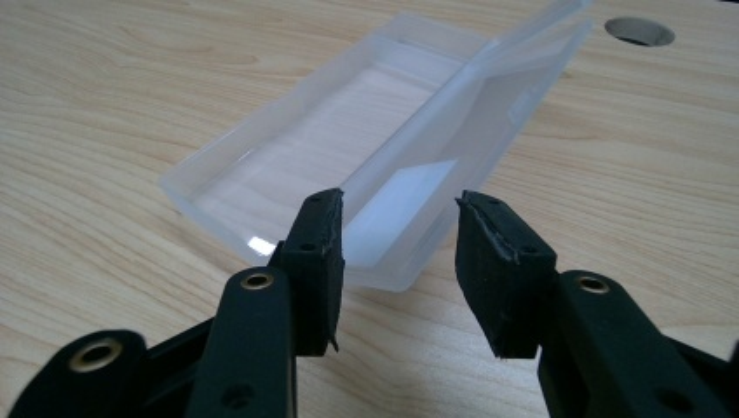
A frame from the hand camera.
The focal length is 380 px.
Where along the depth axis is the box seen at (349, 157), counting from the camera? (in m) 0.208 meters
distance from camera to the spot at pixel (58, 98)? (in m) 0.251 meters
Report the point-to-point distance between the box seen at (349, 157) and the spot at pixel (42, 260). (in m) 0.151 meters
Find the depth of the spot at pixel (187, 40). (in m) 0.299 meters
Of the spot at pixel (232, 176) and the spot at pixel (61, 77), which lies nearer to the camera? the spot at pixel (232, 176)
The spot at pixel (304, 180) — depth? (in m) 0.198 meters
what is distance of the spot at pixel (42, 260) to the camera
(in m) 0.170 meters
Not the pixel distance, the real one: how far is the spot at pixel (61, 77) from the spot at pixel (232, 176)? (in m) 0.178 meters
